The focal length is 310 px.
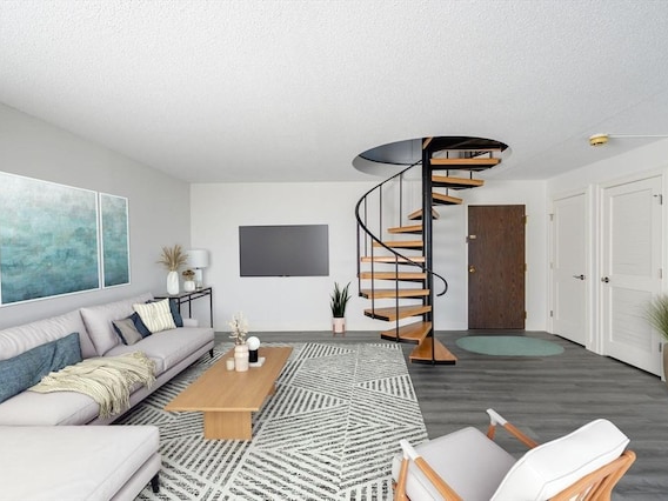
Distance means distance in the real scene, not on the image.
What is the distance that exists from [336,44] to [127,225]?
11.0 ft

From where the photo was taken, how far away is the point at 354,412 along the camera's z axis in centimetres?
254

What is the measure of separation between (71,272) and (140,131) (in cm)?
150

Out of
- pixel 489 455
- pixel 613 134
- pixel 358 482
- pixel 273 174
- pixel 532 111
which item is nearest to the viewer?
pixel 489 455

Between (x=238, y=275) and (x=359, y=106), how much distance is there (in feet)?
12.2

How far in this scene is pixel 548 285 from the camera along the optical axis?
4907 millimetres

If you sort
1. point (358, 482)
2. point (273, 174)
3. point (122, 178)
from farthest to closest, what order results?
1. point (273, 174)
2. point (122, 178)
3. point (358, 482)

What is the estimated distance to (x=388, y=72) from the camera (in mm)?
1883

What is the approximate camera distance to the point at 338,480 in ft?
5.94

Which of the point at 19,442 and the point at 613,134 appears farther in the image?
the point at 613,134

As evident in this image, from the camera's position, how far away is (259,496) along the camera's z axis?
5.59 feet

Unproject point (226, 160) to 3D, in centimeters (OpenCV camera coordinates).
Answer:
(-133, -111, 383)

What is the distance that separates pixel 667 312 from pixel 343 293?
3.63m

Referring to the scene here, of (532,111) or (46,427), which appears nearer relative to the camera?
(46,427)

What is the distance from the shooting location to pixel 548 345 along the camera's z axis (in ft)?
13.9

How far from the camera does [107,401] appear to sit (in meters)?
2.09

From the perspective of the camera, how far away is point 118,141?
319cm

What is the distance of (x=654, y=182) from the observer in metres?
3.20

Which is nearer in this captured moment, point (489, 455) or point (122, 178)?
point (489, 455)

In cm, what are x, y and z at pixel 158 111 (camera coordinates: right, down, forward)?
(-138, -110, 244)

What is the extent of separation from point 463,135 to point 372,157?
1661mm

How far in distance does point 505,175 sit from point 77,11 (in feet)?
16.2

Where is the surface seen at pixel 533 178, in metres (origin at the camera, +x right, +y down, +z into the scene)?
(3.13, -1.13, 4.80)
